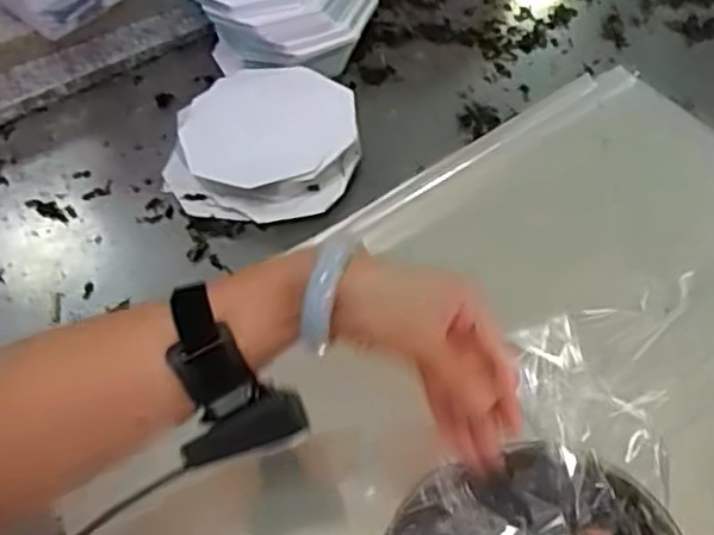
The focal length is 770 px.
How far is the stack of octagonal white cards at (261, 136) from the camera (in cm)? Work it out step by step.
Endpoints: (170, 155), (361, 154)
Physical span: about 17.7 cm
Span in the image = sqrt((361 - 170)^2 + (155 - 154)^2) = 191 px
Depth = focal length * physical span / span in the image = 770 * 17.7 / 191 = 71.4 cm
